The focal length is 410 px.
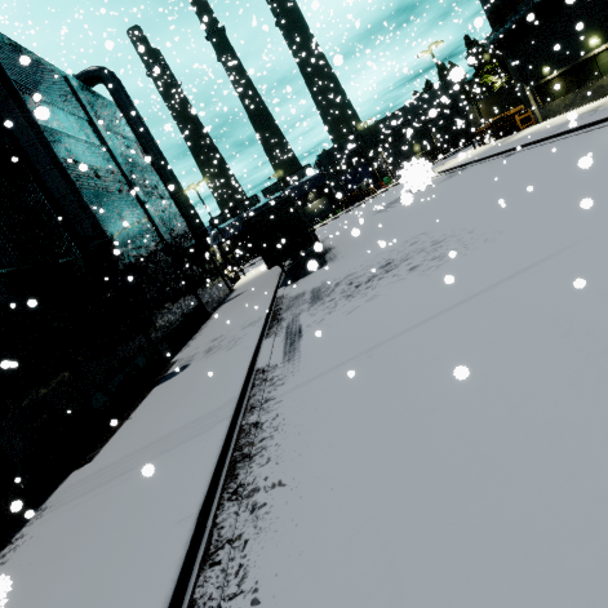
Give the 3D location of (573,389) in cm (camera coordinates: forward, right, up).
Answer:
(407, 260, -82)

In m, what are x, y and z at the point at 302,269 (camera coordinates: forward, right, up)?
(24.36, -0.10, 2.08)

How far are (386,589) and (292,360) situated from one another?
249 inches

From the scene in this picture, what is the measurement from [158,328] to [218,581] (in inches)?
566

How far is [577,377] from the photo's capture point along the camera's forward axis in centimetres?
418

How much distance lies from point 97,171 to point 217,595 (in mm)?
20101

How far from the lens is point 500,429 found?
13.4 ft

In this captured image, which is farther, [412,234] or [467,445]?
[412,234]

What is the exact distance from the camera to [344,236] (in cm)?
2937

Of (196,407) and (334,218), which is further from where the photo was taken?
(334,218)

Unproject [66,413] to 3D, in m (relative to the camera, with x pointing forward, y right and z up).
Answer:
(10.27, -5.94, -2.73)

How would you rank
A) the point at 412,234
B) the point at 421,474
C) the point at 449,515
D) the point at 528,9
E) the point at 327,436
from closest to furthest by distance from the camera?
the point at 449,515, the point at 421,474, the point at 327,436, the point at 412,234, the point at 528,9

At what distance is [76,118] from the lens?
67.0 ft

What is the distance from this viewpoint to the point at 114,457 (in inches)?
340

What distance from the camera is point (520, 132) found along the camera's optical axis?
3041 cm

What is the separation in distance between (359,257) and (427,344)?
1143cm

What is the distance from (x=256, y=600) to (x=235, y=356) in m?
7.88

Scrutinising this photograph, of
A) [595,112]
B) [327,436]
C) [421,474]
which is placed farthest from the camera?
[595,112]

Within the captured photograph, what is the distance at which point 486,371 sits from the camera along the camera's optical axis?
511 centimetres

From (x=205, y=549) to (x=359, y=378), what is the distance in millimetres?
3256

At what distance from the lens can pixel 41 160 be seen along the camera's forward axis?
11.8 meters

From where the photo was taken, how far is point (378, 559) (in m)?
3.43

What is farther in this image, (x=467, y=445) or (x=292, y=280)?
(x=292, y=280)
